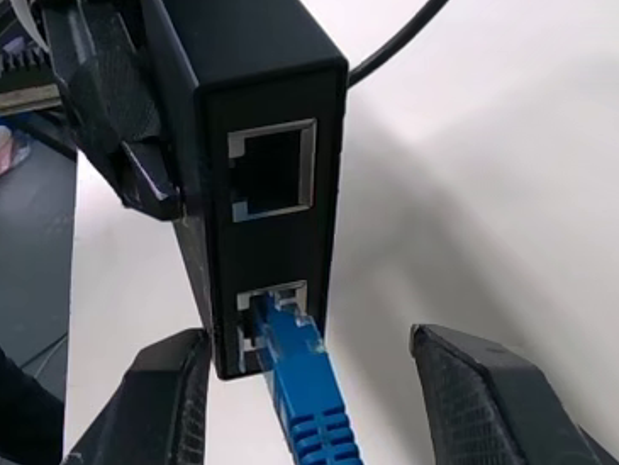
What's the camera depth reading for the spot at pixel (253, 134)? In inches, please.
3.7 inches

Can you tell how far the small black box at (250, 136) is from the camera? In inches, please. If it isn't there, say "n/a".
3.7 inches

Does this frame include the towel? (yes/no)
No

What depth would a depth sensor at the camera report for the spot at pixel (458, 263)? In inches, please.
9.6 inches

